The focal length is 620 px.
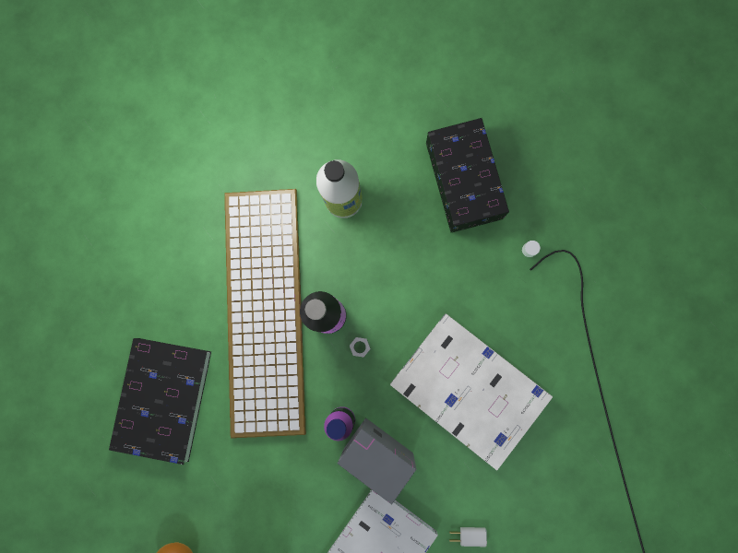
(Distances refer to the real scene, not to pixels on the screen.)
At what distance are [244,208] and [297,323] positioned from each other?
8.98 inches

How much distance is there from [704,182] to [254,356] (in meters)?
0.85

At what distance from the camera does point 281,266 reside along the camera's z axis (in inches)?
43.23

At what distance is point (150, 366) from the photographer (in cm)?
107.3

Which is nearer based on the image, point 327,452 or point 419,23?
point 327,452

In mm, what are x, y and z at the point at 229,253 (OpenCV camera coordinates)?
(-249, -40, 1104)

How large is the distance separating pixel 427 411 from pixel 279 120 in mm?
588

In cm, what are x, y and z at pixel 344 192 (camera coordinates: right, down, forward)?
(-3.8, -13.2, 97.2)

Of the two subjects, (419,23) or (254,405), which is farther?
(419,23)

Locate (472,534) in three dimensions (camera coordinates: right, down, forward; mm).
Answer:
(173, 430, 1033)

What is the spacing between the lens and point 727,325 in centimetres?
107.2

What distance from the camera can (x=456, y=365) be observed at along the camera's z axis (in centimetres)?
105.5

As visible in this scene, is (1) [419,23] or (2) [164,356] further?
(1) [419,23]

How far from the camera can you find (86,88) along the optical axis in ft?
3.82

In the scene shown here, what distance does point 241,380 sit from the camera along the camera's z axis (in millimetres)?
1076

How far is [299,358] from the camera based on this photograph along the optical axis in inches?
42.48

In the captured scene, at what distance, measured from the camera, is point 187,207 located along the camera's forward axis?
1.13 metres

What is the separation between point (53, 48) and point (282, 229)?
0.57 metres

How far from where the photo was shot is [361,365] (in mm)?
1088

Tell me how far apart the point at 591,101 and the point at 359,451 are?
741 mm

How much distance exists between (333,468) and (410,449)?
138 millimetres
